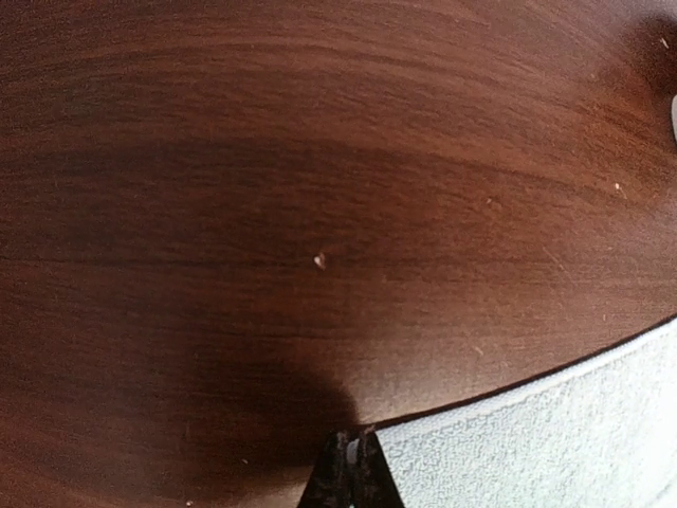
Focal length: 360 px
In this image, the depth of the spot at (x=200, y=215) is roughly 8.4cm.
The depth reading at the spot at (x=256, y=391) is 9.0cm.
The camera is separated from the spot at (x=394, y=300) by 9.8cm.
